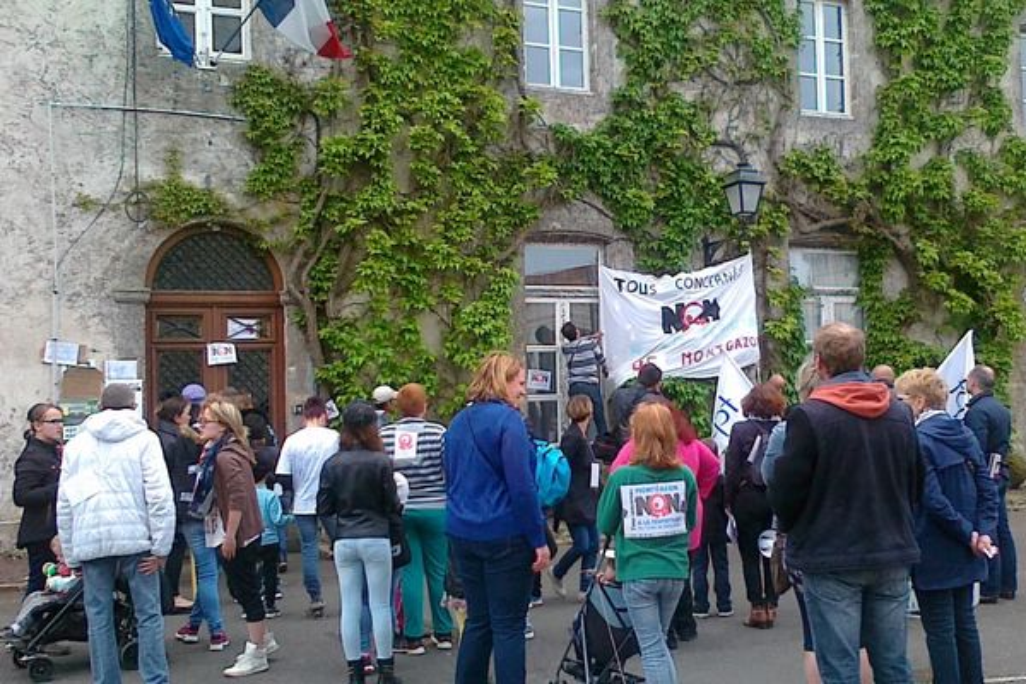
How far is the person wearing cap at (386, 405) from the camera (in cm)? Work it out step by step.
Endpoints: (386, 384), (379, 426)
True size: about 35.4 cm
Apparent size = sqrt((386 - 379)^2 + (426 - 384)^2) = 43 px
Focal length: about 1180 px
Depth = focal length * true size / apparent size = 1180 * 35.4 / 43 = 971.4 cm
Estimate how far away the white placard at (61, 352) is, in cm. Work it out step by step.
Endpoints: (43, 352), (79, 352)
True size: about 36.4 cm
Apparent size = 79 - 43 = 36 px
Depth = focal length * true size / apparent size = 1180 * 36.4 / 36 = 1193.1 cm
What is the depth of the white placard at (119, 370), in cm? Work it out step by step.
Endpoints: (103, 371), (138, 371)
True size: about 36.6 cm
Apparent size = 138 - 103 = 35 px
Depth = focal length * true size / apparent size = 1180 * 36.6 / 35 = 1233.9 cm
